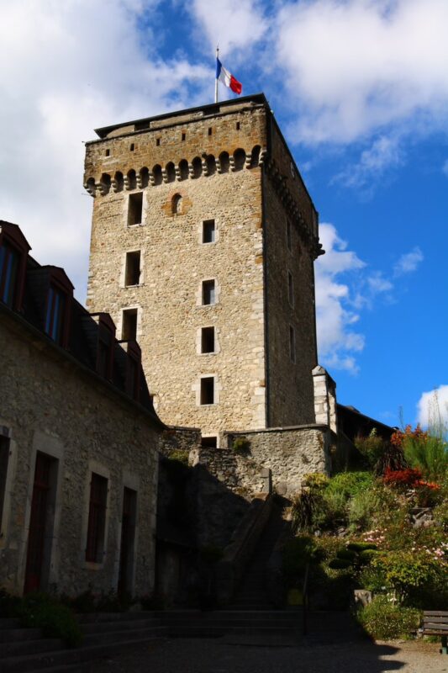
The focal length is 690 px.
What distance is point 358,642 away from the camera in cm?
1083

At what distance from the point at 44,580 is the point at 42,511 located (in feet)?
3.13

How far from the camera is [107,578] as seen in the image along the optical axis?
11.7 meters

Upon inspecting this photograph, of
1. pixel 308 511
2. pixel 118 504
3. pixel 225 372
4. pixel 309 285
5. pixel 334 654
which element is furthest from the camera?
pixel 309 285

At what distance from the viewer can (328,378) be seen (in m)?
22.3

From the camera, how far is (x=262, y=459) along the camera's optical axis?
19.0 metres

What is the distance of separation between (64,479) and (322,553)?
19.6ft

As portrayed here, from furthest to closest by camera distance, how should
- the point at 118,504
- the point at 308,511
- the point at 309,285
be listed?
the point at 309,285 → the point at 308,511 → the point at 118,504

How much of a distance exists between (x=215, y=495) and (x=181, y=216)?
11.4 m

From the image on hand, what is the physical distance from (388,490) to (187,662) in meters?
8.70

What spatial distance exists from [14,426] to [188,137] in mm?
18676

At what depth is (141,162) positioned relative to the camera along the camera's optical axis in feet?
85.8

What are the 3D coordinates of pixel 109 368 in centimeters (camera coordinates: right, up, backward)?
(-211, -60, -1278)

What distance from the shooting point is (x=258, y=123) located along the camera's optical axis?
81.0 ft

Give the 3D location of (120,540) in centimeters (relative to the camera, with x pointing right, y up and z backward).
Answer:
(-188, -371, -1257)

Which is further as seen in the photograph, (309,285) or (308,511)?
(309,285)

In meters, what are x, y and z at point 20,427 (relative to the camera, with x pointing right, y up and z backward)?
(-2.76, -1.24, -9.38)

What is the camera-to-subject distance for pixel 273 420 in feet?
72.2

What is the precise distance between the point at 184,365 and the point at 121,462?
10.5m

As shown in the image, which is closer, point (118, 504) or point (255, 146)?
point (118, 504)

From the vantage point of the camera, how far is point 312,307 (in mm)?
29344

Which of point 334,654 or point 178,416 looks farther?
point 178,416

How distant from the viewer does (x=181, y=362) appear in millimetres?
23266
